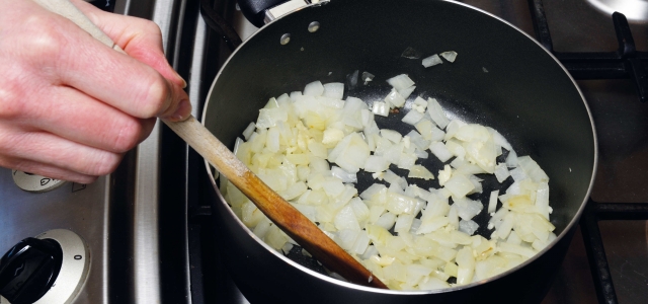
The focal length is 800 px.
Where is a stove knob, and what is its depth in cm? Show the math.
Pixel: (34, 181)
Edge pixels: (13, 178), (62, 184)
Size in the image = √((62 − 13)² + (184 − 178)²) = 49 px
Physical size ≈ 2.6 cm
Distance from the camera = focal length × physical size ÷ size in the image = 800 × 2.6 ÷ 49 = 42.4 cm
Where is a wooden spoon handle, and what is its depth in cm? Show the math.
Pixel: (272, 204)
Edge pixels: (163, 121), (386, 287)
Size in the image = √((386 − 163)² + (287 − 121)²) = 278 px
Physical size ≈ 14.7 cm
Distance from the camera = focal length × physical size ÷ size in the image = 800 × 14.7 ÷ 278 = 42.3 cm
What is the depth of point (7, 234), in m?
0.405
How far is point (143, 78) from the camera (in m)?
0.336
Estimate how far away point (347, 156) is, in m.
0.552
